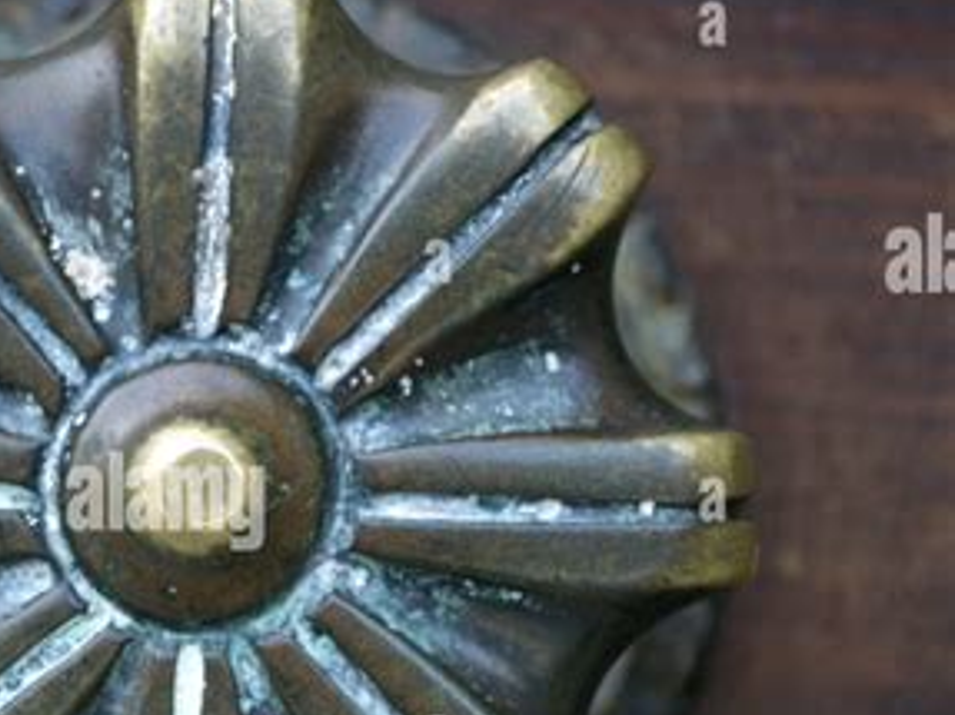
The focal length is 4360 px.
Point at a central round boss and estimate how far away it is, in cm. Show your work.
Location: (194, 490)
Opposite edges: (91, 576), (301, 400)
Apparent size = sqrt((301 - 91)**2 + (576 - 400)**2) = 274 px
True size ~ 1.9 cm
Depth = focal length * true size / apparent size = 4360 * 1.9 / 274 = 30.2 cm
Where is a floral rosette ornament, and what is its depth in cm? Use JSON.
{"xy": [194, 493], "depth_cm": 30.1}
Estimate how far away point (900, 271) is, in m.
0.348
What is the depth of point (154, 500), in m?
0.302
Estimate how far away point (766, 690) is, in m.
0.351
